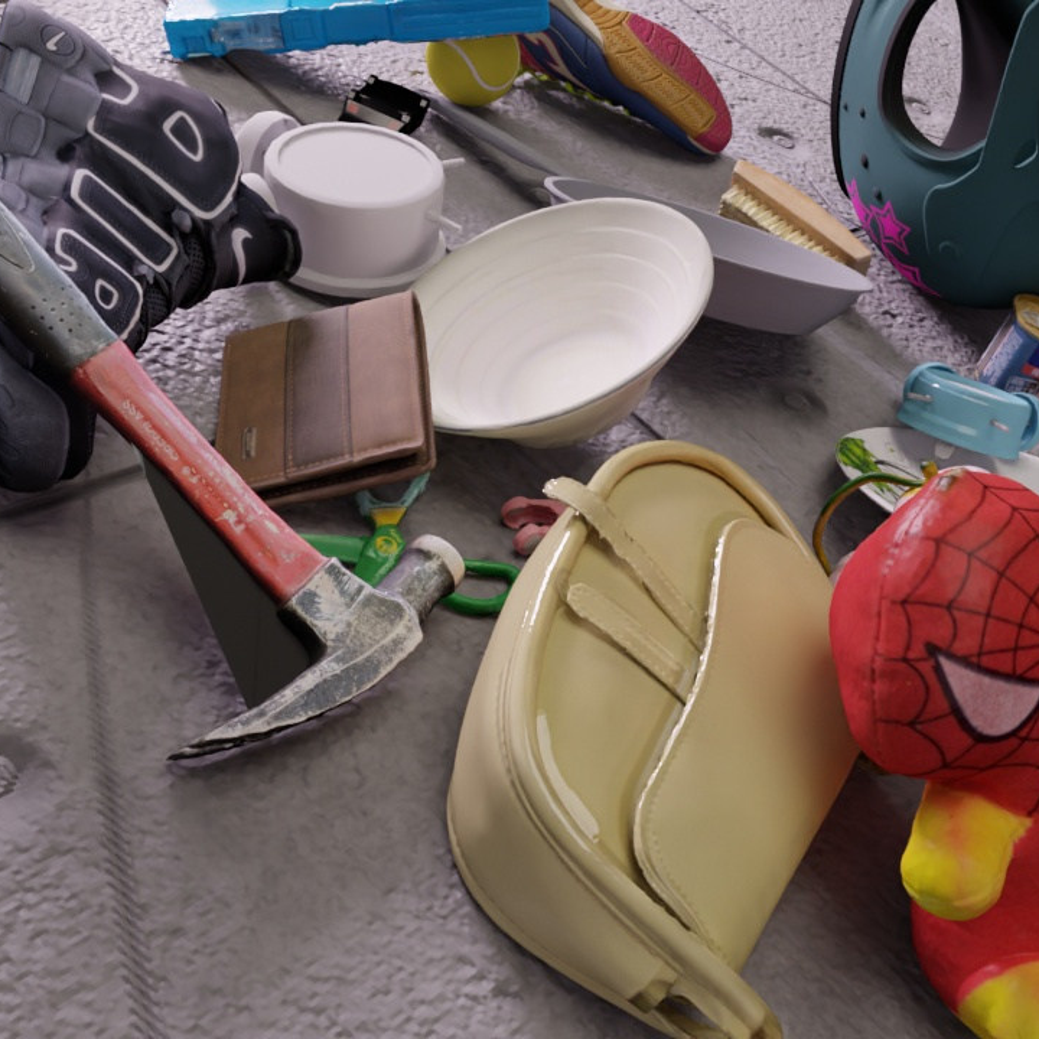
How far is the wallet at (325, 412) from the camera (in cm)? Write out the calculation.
Endpoints: (216, 432), (429, 386)
Real size ≈ 10.1 cm
Apparent size = √((429 - 216)² + (432 - 386)²) = 218 px
Focal length ≈ 1320 px
Depth = focal length · real size / apparent size = 1320 · 10.1 / 218 = 61.2 cm
